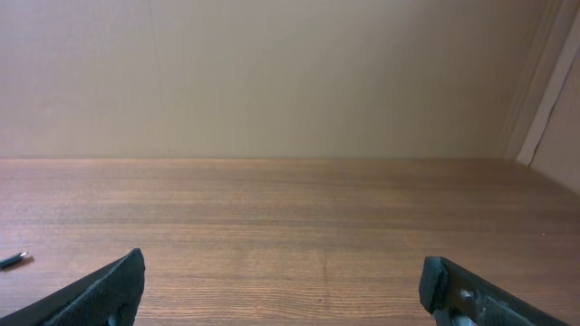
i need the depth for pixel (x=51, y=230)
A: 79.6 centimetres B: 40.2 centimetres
B
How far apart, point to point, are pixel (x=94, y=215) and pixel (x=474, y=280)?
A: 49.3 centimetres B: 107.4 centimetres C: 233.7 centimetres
A
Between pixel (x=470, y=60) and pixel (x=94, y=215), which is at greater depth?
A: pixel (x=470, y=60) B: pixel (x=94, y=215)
A
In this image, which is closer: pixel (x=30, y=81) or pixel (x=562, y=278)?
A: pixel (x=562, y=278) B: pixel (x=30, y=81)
A
